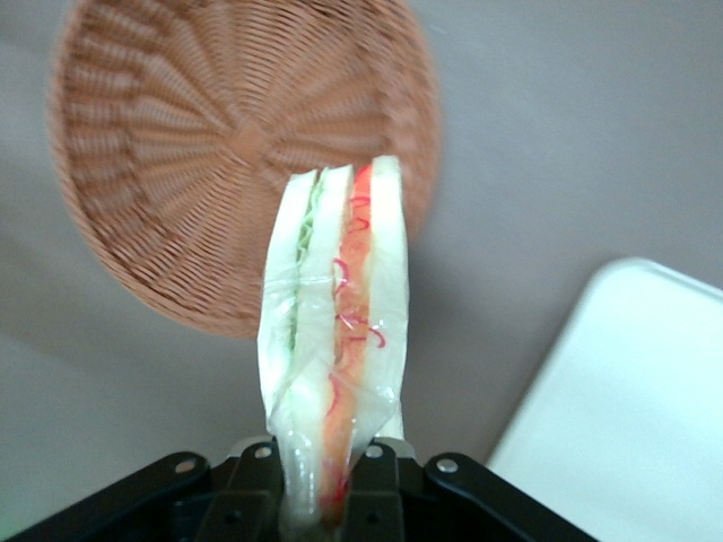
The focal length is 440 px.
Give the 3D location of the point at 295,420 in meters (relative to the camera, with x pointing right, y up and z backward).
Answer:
(-0.020, -0.041, -0.125)

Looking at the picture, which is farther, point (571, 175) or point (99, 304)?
point (99, 304)

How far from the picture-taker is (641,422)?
0.355m

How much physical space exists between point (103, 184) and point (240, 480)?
0.333 meters

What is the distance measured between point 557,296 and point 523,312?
29 mm

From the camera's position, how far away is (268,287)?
154 mm

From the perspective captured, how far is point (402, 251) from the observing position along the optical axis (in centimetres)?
15.8

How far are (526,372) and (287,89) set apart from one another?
29.5 cm

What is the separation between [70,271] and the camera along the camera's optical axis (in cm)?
41.3

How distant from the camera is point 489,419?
37.6 centimetres

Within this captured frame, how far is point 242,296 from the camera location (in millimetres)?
360

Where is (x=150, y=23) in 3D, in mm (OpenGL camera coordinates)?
(-162, 193, -331)

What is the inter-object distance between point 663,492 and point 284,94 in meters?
0.447

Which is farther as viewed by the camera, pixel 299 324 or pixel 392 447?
pixel 299 324

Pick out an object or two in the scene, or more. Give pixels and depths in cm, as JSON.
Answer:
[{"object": "tray", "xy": [634, 417], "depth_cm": 35.5}, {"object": "basket", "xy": [227, 146], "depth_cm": 35.0}, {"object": "sandwich", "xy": [336, 326], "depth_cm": 14.1}]

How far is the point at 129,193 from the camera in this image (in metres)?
0.365

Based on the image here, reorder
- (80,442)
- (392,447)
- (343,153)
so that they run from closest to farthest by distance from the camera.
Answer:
1. (392,447)
2. (343,153)
3. (80,442)

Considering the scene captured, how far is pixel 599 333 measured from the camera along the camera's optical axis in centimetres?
34.5
